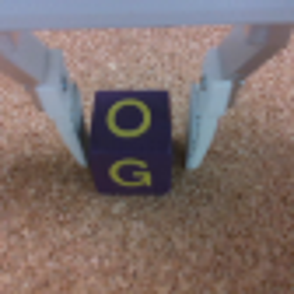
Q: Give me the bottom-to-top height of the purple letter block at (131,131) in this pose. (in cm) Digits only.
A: 3.4
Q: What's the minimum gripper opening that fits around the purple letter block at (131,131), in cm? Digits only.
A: 3.2
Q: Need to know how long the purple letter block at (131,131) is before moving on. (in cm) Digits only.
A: 4.6
